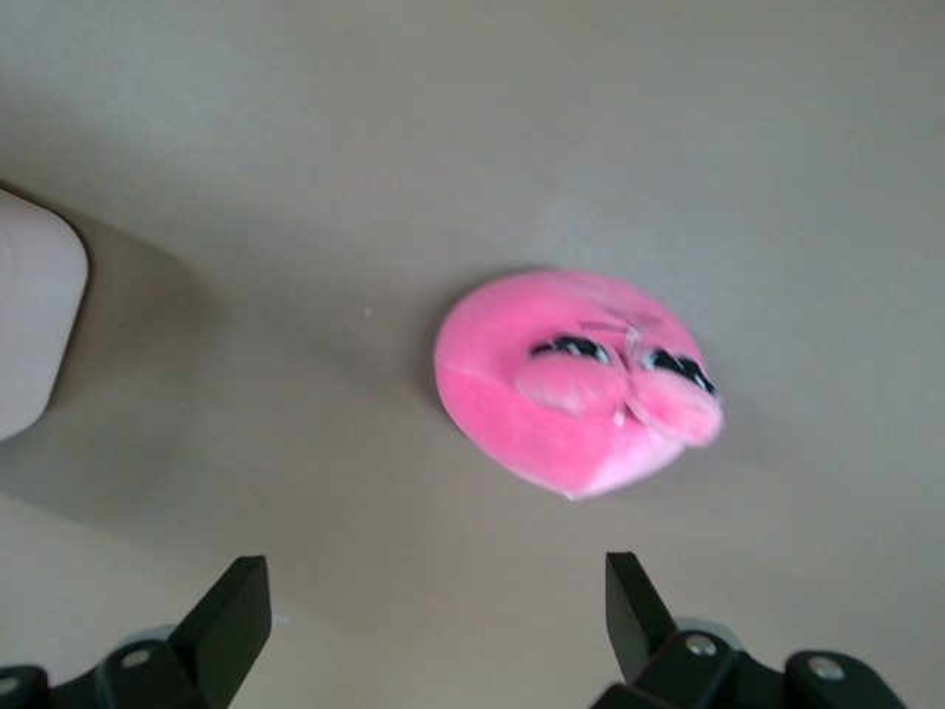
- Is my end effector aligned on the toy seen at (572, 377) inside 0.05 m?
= nope
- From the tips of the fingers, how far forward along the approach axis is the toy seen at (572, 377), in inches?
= 5.0
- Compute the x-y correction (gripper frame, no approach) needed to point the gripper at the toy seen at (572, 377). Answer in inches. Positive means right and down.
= (2.4, -1.4)
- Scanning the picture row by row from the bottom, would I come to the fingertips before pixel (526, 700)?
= nope
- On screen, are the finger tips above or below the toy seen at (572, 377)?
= below
